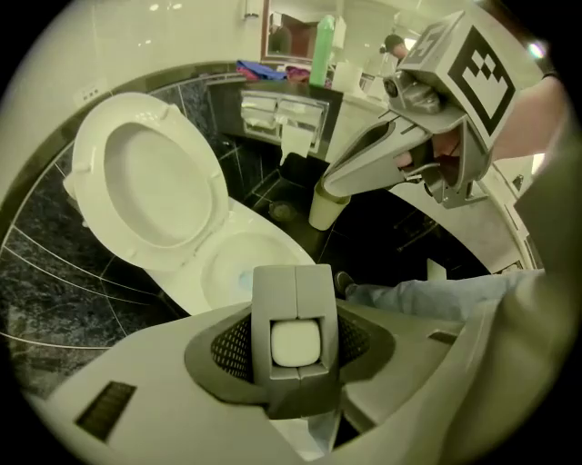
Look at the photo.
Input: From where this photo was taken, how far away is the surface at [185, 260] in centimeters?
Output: 36.1
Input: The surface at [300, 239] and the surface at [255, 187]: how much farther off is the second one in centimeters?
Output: 17.2
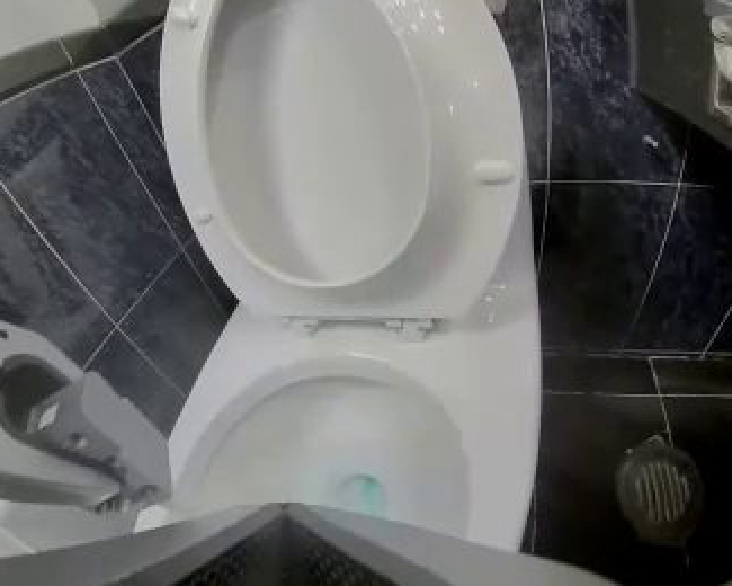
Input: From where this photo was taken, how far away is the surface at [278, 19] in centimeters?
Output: 27.6
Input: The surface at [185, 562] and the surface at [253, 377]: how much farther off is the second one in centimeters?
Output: 33.8
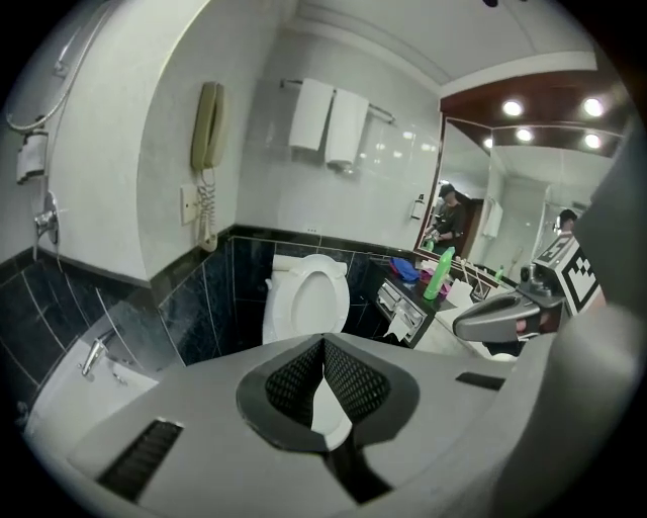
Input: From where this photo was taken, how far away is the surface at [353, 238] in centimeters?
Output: 87.5
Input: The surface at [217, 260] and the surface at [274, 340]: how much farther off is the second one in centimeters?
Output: 14.1
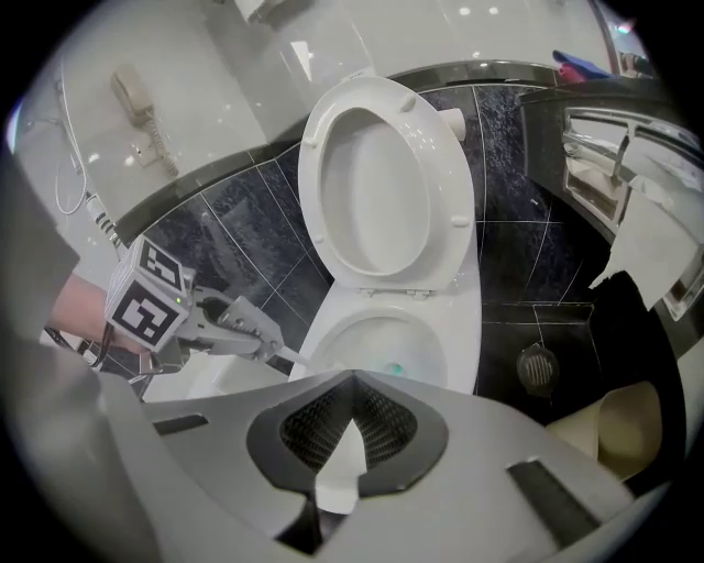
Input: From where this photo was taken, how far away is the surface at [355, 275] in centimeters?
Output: 39.1
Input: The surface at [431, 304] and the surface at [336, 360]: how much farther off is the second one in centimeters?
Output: 7.5
